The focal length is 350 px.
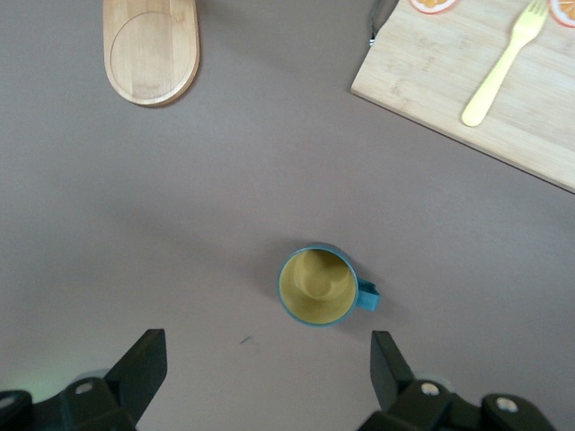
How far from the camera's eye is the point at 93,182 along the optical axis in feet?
1.633

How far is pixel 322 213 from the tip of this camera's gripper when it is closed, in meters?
0.297

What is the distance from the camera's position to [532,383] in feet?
1.348

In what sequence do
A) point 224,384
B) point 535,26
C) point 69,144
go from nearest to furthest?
1. point 535,26
2. point 224,384
3. point 69,144

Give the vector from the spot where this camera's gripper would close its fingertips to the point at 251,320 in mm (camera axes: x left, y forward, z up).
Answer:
(42, 298, -72)

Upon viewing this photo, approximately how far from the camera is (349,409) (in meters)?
0.443

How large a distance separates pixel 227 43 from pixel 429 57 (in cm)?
26.0

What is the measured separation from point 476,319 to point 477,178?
0.562 feet

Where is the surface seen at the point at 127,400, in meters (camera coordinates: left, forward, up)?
(0.056, 0.117, -0.062)

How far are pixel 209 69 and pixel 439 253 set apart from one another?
38.5 cm

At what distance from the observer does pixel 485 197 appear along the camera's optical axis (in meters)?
0.419

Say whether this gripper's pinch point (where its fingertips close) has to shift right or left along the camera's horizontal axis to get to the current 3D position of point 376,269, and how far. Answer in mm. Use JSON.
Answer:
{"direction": "right", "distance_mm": 119}

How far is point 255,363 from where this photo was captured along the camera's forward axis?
0.461m

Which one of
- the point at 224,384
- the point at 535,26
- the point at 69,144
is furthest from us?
the point at 69,144

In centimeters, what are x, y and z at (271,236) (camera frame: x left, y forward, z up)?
(2.4, 45.8, -2.3)

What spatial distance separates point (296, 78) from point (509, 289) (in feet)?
1.223

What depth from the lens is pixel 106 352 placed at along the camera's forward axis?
0.495 metres

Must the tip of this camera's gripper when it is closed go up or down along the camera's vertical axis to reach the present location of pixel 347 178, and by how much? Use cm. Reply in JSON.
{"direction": "up", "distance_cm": 11.4}

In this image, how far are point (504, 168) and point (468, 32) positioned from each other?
16.5 centimetres

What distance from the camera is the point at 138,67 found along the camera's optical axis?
475 mm

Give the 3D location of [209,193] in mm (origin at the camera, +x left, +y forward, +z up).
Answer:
(109, 471, 35)

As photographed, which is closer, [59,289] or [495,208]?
[495,208]

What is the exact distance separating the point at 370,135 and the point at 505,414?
15.14 inches

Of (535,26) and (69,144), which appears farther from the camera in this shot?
(69,144)

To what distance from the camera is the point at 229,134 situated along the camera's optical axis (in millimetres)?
467

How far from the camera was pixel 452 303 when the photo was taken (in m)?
0.424
